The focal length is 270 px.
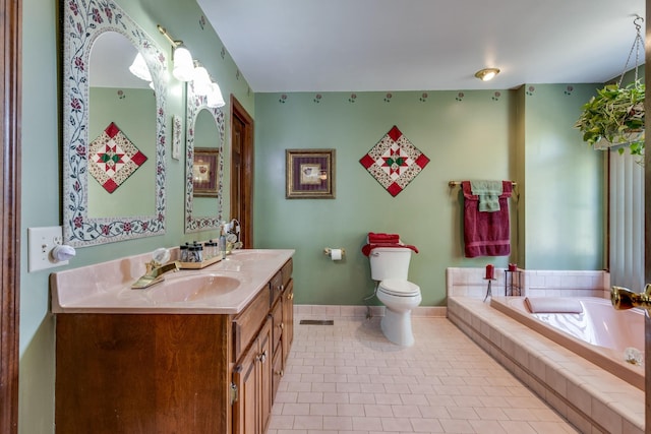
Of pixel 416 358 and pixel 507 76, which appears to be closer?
pixel 416 358

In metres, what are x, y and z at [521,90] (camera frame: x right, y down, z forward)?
(1.98, -1.28, 2.77)

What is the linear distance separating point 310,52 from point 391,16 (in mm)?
676

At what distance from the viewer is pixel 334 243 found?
287cm

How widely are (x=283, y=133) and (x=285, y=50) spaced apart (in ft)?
2.81

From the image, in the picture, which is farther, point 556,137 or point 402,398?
point 556,137

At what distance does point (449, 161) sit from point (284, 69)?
6.10 ft

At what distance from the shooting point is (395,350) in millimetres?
2189

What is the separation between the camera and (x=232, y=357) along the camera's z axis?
85cm

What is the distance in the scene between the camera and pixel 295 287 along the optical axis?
2.88 m

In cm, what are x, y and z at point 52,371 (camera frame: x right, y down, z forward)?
(-79, 45, 79)

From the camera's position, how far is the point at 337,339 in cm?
236

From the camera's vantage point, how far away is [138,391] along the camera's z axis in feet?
2.64

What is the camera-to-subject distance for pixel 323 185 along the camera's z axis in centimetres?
287

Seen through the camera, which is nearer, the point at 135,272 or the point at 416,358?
the point at 135,272

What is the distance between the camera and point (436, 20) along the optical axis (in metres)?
1.83

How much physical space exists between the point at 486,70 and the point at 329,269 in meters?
2.37

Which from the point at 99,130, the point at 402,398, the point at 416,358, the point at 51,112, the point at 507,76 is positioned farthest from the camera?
the point at 507,76

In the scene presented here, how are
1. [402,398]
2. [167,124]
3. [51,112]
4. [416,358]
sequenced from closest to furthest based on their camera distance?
1. [51,112]
2. [167,124]
3. [402,398]
4. [416,358]

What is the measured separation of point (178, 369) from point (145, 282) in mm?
387

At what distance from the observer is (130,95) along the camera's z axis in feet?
3.62

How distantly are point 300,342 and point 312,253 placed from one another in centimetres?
88

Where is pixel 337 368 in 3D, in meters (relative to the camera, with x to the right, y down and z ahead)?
(0.08, 1.07, 1.92)
